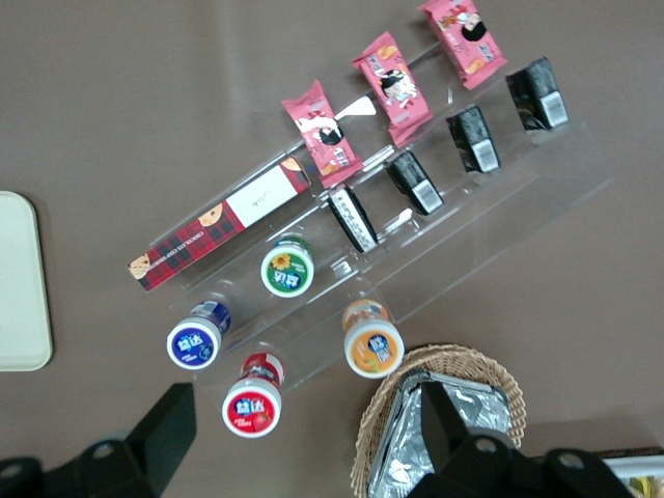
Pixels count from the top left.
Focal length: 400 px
[request] Estimate depth: the point at column 597, row 81. Give it in centimetres. Round it. Leave out the unit.
[reply] 56
[request] How far is the red cookie box @ column 223, row 223 from me, looking through this camera (centimetres)? Round it. Leave out the unit.
[reply] 47
[request] What's the distance from my viewpoint to the point at column 473, row 325 (centimetres)? Round it. Leave out the unit.
[reply] 62
[request] How far is the point at column 440, row 39 from where the picture was taken (centimetres)? Round it. Leave out the unit.
[reply] 50
[request] what's the real distance the point at column 597, row 81 to the red cookie box @ column 223, row 223
Give it in centimetres. Round it. Leave out the unit.
[reply] 55
[request] What distance separates the point at column 63, row 185 from the camera (centimetres)? Round it. Leave out the unit.
[reply] 56
[request] Seen from the camera, which is farther off, the point at column 591, row 370 or the point at column 151, row 138?
[reply] point at column 591, row 370
[request] From the camera, how far is the point at column 556, row 54 (centimetres)? Round it. Leave out the unit.
[reply] 55
